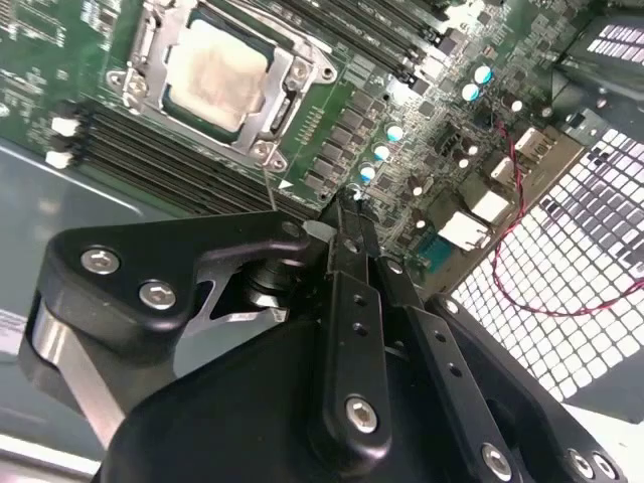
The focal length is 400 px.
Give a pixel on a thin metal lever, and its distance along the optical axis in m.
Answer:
[269,188], 0.232 m

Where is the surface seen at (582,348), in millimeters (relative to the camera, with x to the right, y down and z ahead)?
(94, 39, 142)

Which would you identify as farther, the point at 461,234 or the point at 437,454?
the point at 461,234

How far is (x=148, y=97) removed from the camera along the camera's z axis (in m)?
0.20

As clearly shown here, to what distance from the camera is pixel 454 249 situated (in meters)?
0.24

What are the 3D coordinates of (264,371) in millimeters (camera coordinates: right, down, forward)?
(-10, 23, 71)

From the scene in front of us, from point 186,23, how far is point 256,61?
3.5 centimetres

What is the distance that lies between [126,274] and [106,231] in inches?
0.47

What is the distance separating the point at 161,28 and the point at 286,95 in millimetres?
65

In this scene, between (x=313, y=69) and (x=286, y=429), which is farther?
(x=313, y=69)

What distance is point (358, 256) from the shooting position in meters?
0.12

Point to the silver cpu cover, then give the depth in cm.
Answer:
(293, 73), 19.5 cm

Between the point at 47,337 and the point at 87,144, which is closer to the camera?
the point at 47,337

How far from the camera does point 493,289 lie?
19.7cm

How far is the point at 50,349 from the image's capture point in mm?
71

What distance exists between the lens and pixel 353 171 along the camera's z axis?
0.746 ft

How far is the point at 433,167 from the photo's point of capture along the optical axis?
225 millimetres

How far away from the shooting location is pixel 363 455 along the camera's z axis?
5.7 centimetres

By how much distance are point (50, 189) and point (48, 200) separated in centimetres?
1.0
